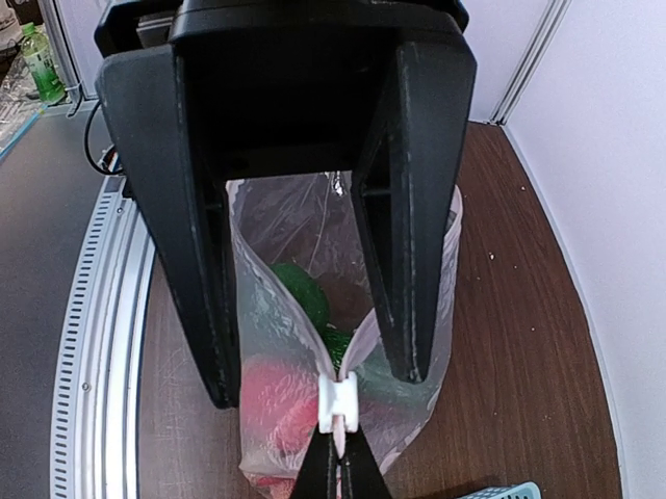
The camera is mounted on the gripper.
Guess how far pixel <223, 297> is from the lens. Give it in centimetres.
around 7.6 cm
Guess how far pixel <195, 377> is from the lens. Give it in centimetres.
around 38.6 cm
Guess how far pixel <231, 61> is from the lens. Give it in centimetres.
around 7.0 cm
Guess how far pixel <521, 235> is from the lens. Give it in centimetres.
around 58.4 cm
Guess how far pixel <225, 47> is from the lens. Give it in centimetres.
around 6.6 cm
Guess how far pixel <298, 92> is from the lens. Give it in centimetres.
around 8.5 cm
